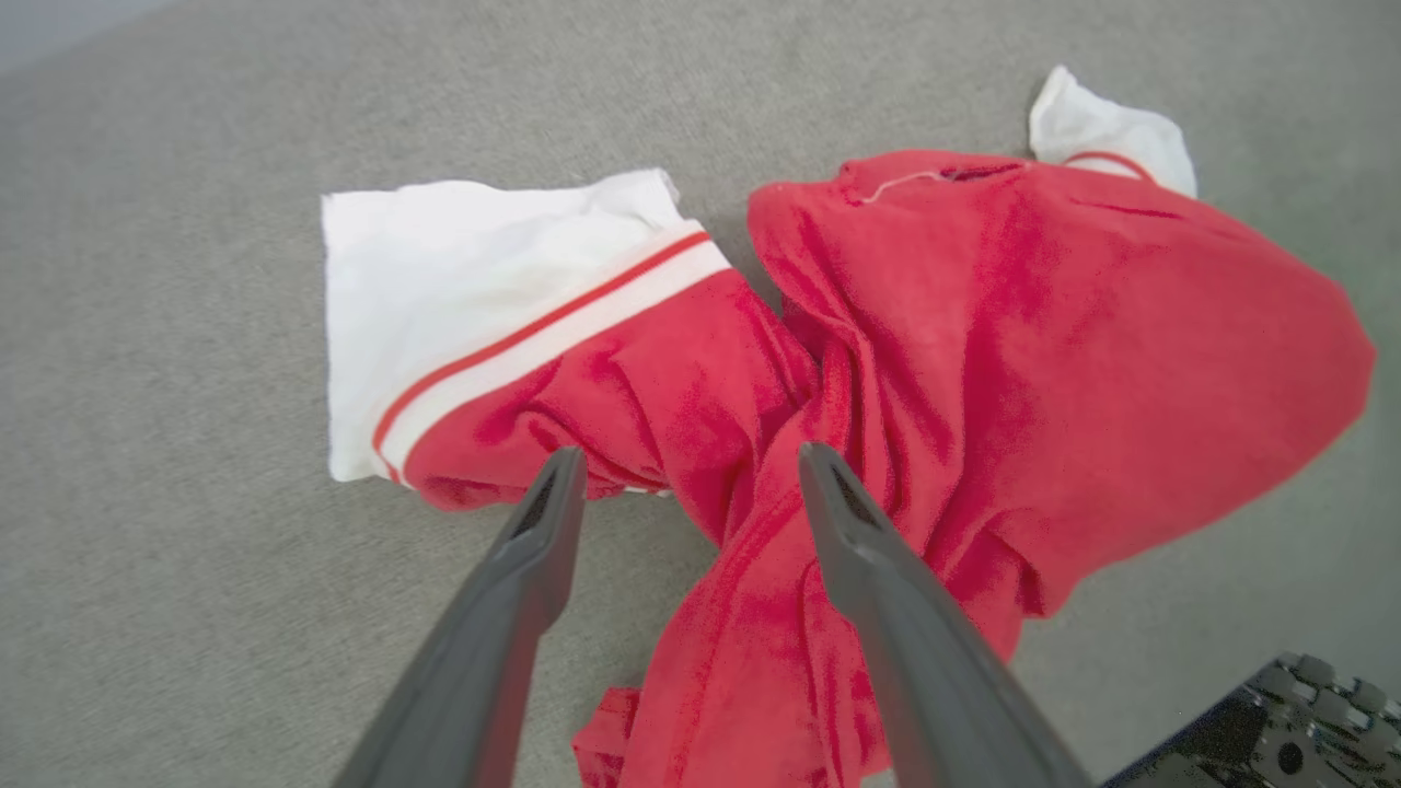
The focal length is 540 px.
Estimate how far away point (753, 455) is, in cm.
14.7
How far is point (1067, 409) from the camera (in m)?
0.136
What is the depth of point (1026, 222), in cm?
14.2
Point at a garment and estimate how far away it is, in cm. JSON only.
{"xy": [1073, 364], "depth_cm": 13.7}
